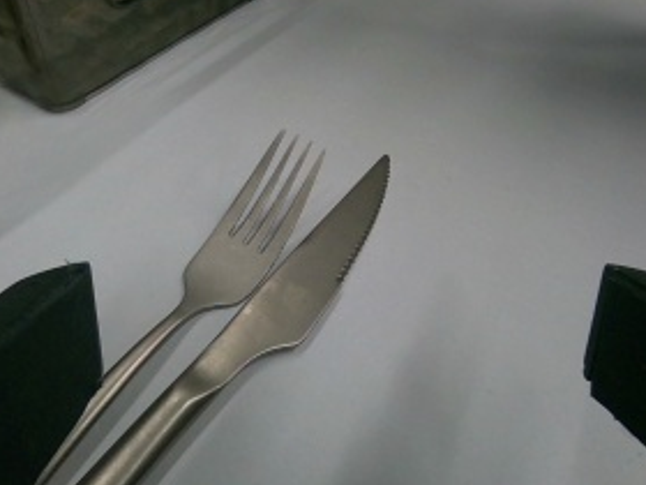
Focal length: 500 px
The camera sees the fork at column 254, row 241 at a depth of 0.170 m.
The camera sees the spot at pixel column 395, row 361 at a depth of 0.150 m.
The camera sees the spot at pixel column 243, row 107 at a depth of 0.220 m.
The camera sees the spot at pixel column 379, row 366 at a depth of 0.148 m.
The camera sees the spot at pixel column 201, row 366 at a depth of 0.137 m.
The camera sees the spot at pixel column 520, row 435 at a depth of 0.140 m.
